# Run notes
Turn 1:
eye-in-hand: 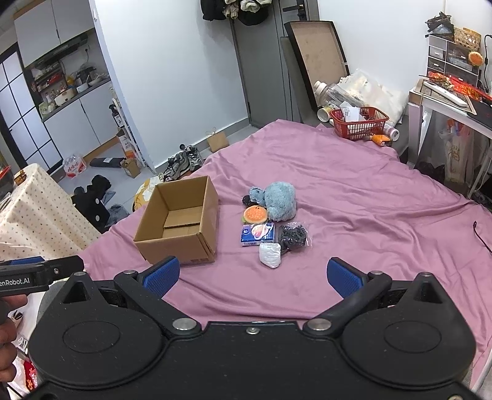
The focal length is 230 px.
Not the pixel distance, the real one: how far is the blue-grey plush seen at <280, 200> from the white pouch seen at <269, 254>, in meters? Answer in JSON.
{"estimate_m": 0.12}

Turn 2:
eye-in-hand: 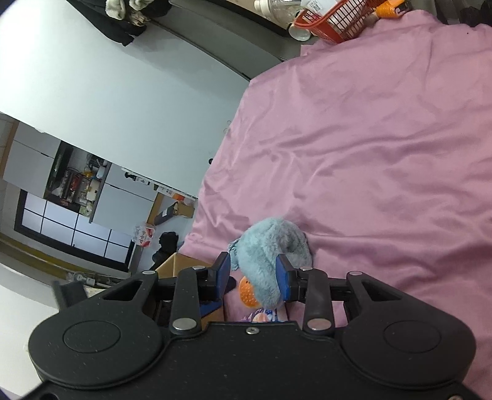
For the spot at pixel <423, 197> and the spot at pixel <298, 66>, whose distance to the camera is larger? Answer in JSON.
{"estimate": "spot at pixel <298, 66>"}

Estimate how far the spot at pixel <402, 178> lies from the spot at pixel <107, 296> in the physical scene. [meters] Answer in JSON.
{"estimate_m": 0.24}

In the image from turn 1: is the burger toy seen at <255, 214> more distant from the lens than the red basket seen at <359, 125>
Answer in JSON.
{"estimate": false}

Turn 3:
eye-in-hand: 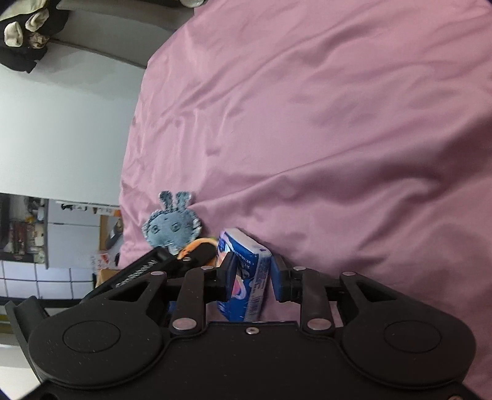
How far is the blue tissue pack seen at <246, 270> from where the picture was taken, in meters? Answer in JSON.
{"estimate_m": 0.13}

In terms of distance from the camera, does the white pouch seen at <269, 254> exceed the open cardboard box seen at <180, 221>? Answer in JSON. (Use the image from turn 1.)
{"estimate": false}

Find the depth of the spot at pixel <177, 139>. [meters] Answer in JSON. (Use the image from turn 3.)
{"estimate_m": 0.28}

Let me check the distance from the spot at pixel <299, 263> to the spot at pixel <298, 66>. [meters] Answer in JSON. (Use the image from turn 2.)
{"estimate_m": 0.36}

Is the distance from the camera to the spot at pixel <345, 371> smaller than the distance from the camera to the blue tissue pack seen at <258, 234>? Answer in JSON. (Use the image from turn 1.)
{"estimate": true}

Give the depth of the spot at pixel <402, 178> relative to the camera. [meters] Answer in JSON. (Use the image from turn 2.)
{"estimate_m": 0.19}

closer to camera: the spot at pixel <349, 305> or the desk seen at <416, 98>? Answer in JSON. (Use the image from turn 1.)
{"estimate": "spot at pixel <349, 305>"}

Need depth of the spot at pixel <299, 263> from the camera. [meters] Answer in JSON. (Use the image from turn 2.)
{"estimate_m": 0.23}

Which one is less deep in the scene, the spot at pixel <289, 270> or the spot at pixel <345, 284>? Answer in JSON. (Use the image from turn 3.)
{"estimate": "spot at pixel <345, 284>"}

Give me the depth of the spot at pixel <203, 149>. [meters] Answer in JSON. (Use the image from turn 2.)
{"estimate_m": 1.45}

